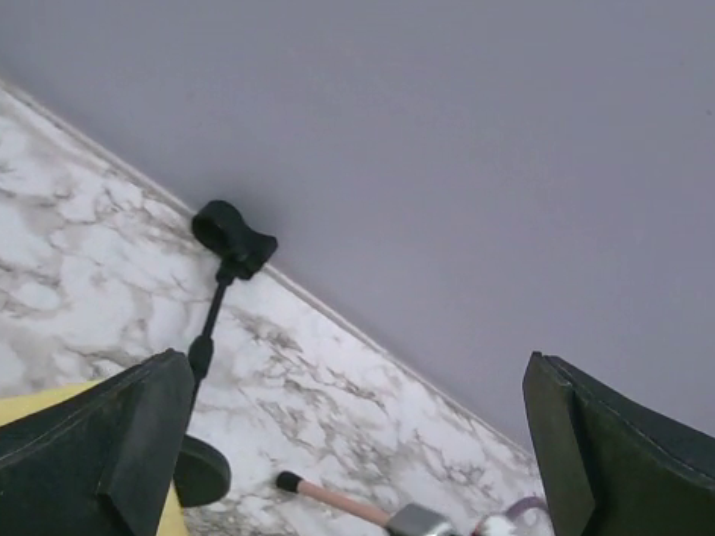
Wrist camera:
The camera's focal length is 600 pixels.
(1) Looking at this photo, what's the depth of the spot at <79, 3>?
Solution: 58.2cm
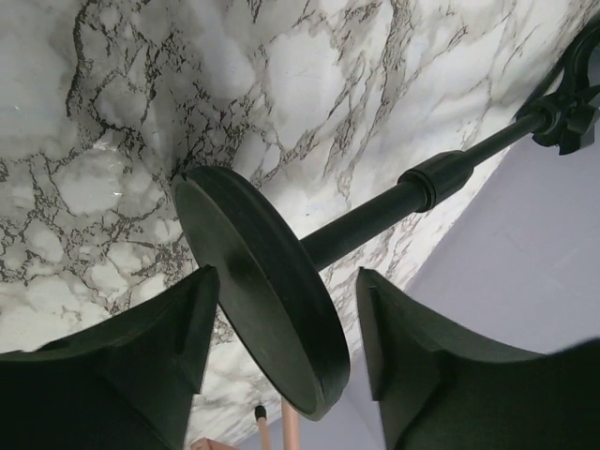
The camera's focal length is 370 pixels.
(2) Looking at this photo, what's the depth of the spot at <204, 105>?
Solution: 14.3cm
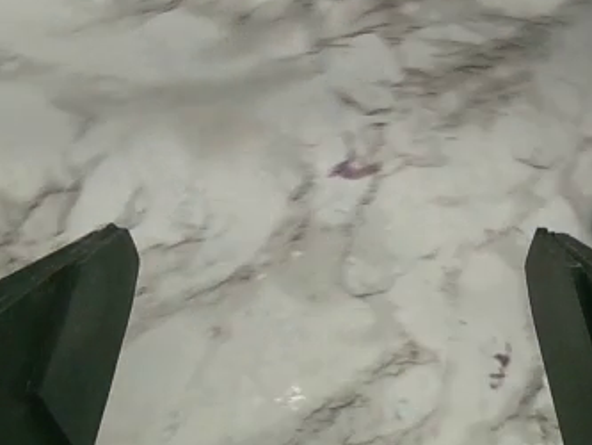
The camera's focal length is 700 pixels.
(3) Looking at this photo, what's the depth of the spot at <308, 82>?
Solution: 33.5cm
